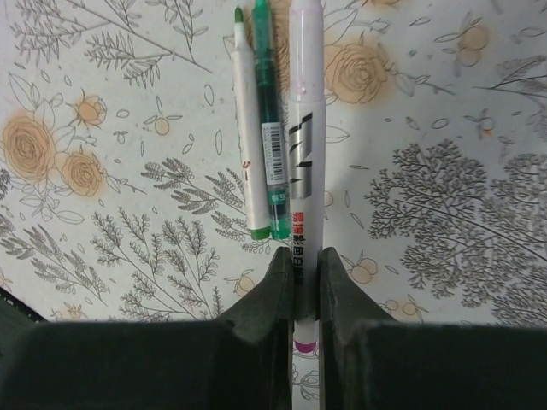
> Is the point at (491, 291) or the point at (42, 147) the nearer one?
point at (491, 291)
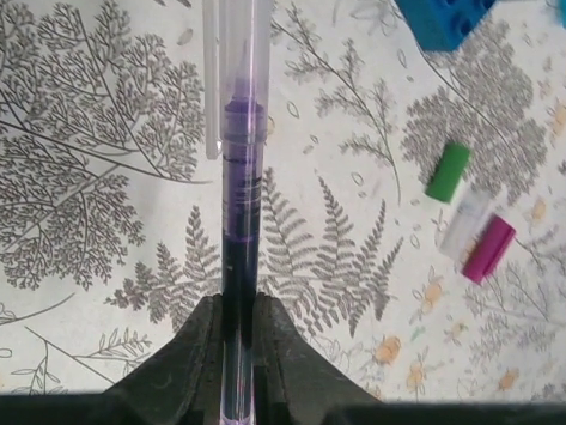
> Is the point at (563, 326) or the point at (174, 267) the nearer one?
point at (174, 267)
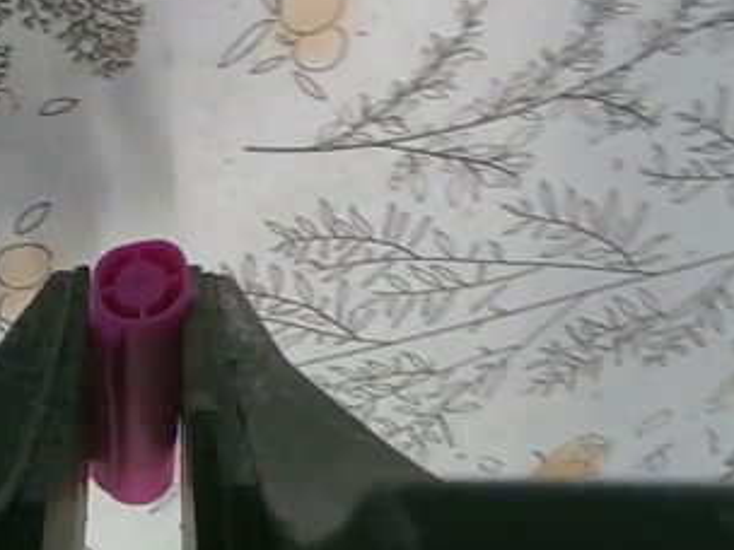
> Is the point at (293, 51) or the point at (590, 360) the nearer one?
point at (293, 51)
